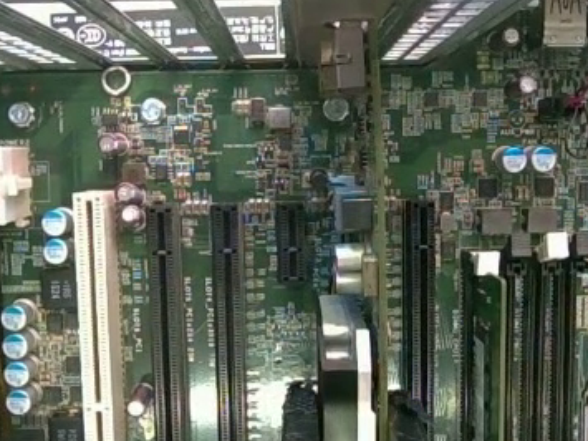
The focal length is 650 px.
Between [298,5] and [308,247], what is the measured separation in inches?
4.03

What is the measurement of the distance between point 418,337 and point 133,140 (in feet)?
0.37

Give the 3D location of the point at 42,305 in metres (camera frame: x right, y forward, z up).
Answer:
(-0.081, 0.212, -0.027)

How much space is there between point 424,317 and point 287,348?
0.152 feet

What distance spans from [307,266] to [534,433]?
96 millimetres

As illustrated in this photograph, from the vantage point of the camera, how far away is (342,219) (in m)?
0.16

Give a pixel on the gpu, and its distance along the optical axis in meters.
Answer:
(347, 360), 0.142 meters

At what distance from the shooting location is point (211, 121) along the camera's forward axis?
210mm

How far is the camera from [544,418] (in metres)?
0.22

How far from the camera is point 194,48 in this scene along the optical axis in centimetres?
18.8

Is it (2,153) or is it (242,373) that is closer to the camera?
(2,153)

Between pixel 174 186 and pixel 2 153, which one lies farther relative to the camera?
pixel 174 186

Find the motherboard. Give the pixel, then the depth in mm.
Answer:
(221, 136), 210 mm

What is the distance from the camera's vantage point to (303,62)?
0.663 feet

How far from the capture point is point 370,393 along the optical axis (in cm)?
14.3

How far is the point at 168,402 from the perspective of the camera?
0.711ft

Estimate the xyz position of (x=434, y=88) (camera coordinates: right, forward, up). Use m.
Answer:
(0.046, 0.208, 0.043)

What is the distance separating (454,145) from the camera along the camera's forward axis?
21.0 centimetres

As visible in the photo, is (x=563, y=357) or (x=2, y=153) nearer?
(x=2, y=153)
